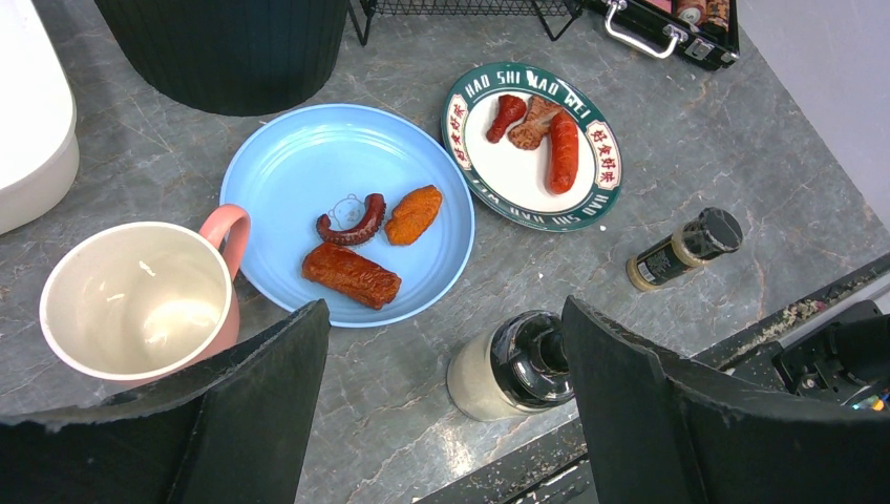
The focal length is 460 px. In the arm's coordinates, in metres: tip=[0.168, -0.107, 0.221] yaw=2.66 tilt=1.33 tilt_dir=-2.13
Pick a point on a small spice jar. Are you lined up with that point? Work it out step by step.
Small spice jar: at (705, 238)
Going straight down, the gripper lands at: (365, 396)
Error right in the image ≈ 0.252 m
Error up in the image ≈ 0.118 m
Image right, in the arm's axes = (cos(yaw), sin(yaw)) = (cos(2.66), sin(2.66)) = (-0.886, 0.463)
Image up, in the arm's axes = (-sin(yaw), cos(yaw)) = (-0.463, -0.886)
Move = error right * image right + error up * image up = 0.252 * (-0.886, 0.463) + 0.118 * (-0.463, -0.886) = (-0.278, 0.012) m
New position = tip + move = (0.168, -0.107) + (-0.278, 0.012) = (-0.110, -0.095) m
Length of the move = sqrt((-0.278)^2 + 0.012^2) = 0.278 m
Lined up (within 0.02 m)? 0.278 >= 0.02, so no
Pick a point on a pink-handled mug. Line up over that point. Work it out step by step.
Pink-handled mug: at (140, 317)
Going straight down, the gripper lands at: (365, 396)
Error right in the image ≈ -0.150 m
Error up in the image ≈ 0.039 m
Image right, in the arm's axes = (cos(yaw), sin(yaw)) = (cos(2.66), sin(2.66)) = (-0.886, 0.463)
Image up, in the arm's axes = (-sin(yaw), cos(yaw)) = (-0.463, -0.886)
Move = error right * image right + error up * image up = -0.150 * (-0.886, 0.463) + 0.039 * (-0.463, -0.886) = (0.115, -0.104) m
New position = tip + move = (0.168, -0.107) + (0.115, -0.104) = (0.283, -0.211) m
Length of the move = sqrt(0.115^2 + (-0.104)^2) = 0.155 m
Lined up before the move (within 0.02 m)? 0.155 >= 0.02, so no
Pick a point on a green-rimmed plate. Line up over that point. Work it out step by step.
Green-rimmed plate: at (502, 168)
Going straight down, the gripper lands at: (365, 396)
Error right in the image ≈ 0.116 m
Error up in the image ≈ 0.219 m
Image right, in the arm's axes = (cos(yaw), sin(yaw)) = (cos(2.66), sin(2.66)) = (-0.886, 0.463)
Image up, in the arm's axes = (-sin(yaw), cos(yaw)) = (-0.463, -0.886)
Move = error right * image right + error up * image up = 0.116 * (-0.886, 0.463) + 0.219 * (-0.463, -0.886) = (-0.204, -0.140) m
New position = tip + move = (0.168, -0.107) + (-0.204, -0.140) = (-0.036, -0.247) m
Length of the move = sqrt((-0.204)^2 + (-0.140)^2) = 0.247 m
Lined up before the move (within 0.02 m)? 0.247 >= 0.02, so no
